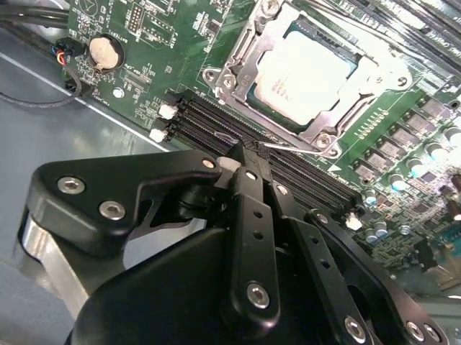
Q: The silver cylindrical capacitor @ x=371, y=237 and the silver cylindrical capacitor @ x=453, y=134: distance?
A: 9.0cm.
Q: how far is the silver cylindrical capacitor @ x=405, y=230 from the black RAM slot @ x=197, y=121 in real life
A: 16.9cm.
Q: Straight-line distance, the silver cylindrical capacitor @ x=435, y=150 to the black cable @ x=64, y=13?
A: 24.9cm.
